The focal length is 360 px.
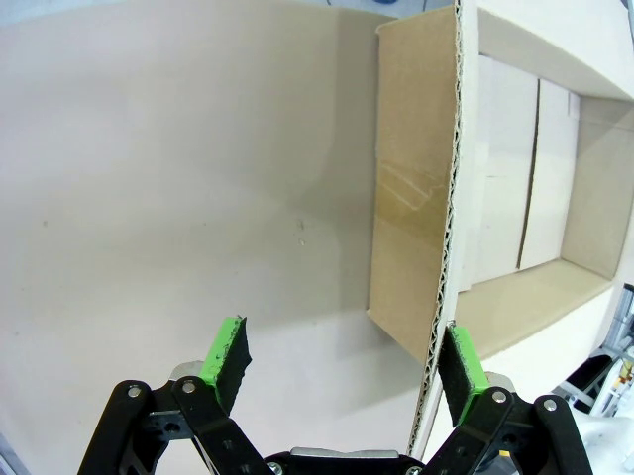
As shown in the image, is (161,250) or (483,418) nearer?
(483,418)

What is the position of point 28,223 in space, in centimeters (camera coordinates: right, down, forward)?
(-20.2, -2.2, 18.4)

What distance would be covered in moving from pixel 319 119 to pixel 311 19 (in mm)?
84

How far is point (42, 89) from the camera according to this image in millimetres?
166

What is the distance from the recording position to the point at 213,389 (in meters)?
0.098

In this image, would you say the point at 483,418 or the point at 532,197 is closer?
the point at 483,418

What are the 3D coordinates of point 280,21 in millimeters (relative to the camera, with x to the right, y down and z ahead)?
(-33, -177, 229)

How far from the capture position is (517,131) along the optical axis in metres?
0.312

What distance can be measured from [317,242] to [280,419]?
6.81 inches

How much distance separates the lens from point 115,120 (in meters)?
0.198

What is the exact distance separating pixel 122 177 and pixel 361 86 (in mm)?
198

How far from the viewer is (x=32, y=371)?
0.200 meters

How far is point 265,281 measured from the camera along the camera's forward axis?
278 millimetres

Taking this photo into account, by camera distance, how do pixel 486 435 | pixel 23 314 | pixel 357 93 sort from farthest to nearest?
pixel 357 93 → pixel 23 314 → pixel 486 435

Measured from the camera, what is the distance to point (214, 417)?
84 millimetres

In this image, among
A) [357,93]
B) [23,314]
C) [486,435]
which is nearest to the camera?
[486,435]

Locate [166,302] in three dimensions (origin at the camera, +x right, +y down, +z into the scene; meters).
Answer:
(-0.116, 0.034, 0.244)

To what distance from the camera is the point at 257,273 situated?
0.897ft

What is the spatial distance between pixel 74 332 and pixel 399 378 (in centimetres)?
32.3

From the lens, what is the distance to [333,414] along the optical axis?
0.346 m

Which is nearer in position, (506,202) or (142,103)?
(142,103)

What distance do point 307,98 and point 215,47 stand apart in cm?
8.0

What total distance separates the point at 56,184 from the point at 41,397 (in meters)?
0.169
